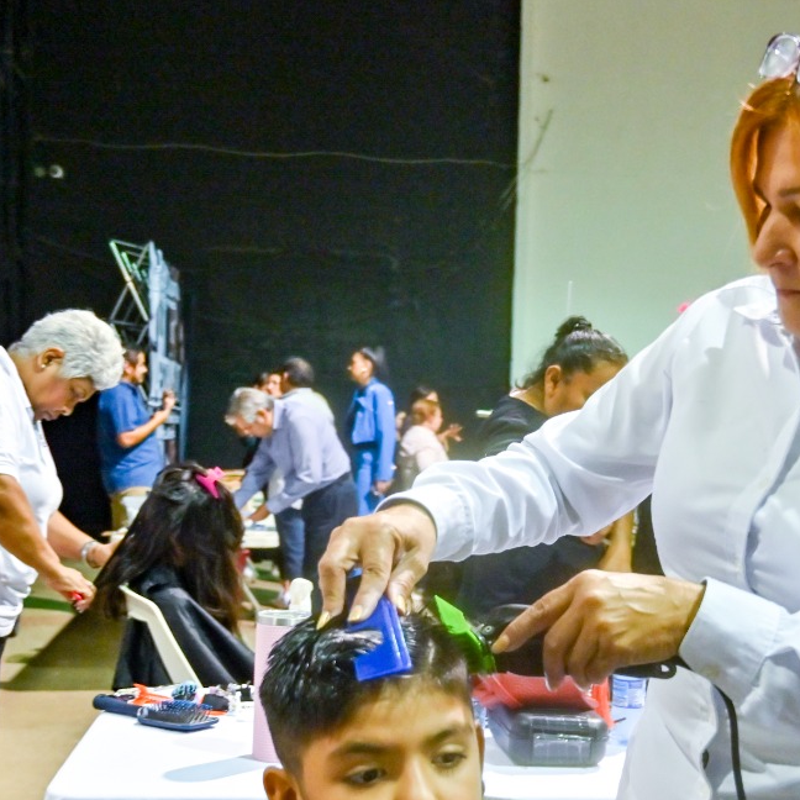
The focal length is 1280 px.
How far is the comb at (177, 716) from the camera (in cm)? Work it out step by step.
Edges: (137, 713), (219, 718)
Actual span ≈ 14.3 cm
Span in the image = sqrt((219 - 137)^2 + (718 - 713)^2) = 82 px
Distance = focal length * actual span / span in the image = 1280 * 14.3 / 82 = 223.2 cm
